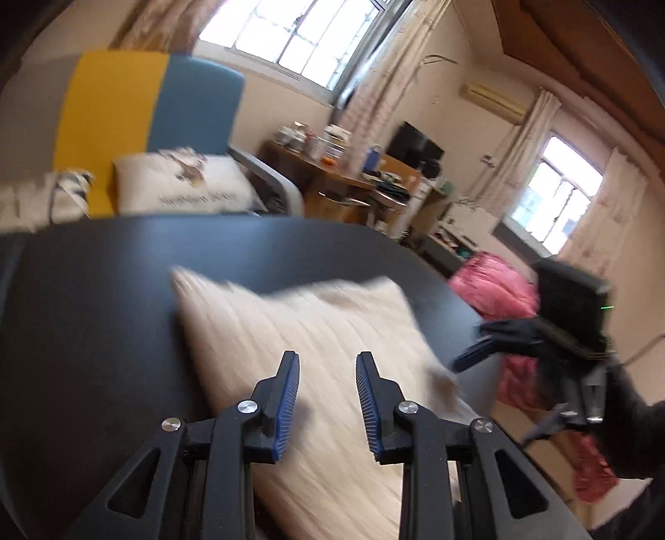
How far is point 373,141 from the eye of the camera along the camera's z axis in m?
1.60

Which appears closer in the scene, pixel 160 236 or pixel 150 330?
pixel 150 330

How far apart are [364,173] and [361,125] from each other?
375 mm

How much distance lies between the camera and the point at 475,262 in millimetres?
1423

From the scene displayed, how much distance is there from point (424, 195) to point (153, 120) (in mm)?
2271

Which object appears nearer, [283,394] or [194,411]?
[283,394]

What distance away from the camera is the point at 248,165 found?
0.87m

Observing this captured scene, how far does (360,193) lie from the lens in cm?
156.3

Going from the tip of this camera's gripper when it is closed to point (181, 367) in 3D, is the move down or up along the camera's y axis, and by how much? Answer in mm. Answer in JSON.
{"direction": "down", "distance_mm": 34}

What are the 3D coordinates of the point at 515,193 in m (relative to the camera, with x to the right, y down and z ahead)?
(2.049, -1.042, 2.088)

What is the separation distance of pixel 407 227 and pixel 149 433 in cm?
276.4

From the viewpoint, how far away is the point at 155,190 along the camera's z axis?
593mm

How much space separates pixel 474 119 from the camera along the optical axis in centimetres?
212.3

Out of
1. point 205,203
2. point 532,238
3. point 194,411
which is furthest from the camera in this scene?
point 532,238

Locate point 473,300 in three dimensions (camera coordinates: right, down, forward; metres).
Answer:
(0.573, 0.045, 0.888)

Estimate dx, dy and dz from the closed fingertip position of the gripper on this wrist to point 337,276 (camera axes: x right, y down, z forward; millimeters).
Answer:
(18, -56, 298)

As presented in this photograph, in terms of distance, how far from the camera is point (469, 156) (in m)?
2.32

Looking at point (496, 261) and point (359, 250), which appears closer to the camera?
point (359, 250)

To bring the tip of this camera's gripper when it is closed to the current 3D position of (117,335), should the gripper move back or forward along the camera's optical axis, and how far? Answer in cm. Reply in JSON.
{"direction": "forward", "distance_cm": 4.4}

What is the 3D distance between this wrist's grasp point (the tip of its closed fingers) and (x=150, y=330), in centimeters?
18.1

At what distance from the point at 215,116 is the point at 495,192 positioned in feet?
9.03

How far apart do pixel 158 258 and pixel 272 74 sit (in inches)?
54.83

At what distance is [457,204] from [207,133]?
2.58 metres

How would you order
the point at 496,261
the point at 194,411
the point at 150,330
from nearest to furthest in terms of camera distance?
the point at 194,411 < the point at 150,330 < the point at 496,261

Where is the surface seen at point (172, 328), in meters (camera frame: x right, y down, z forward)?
(-0.149, 0.039, 0.214)

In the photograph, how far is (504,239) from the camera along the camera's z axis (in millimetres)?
2253

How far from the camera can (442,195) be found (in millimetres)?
2536
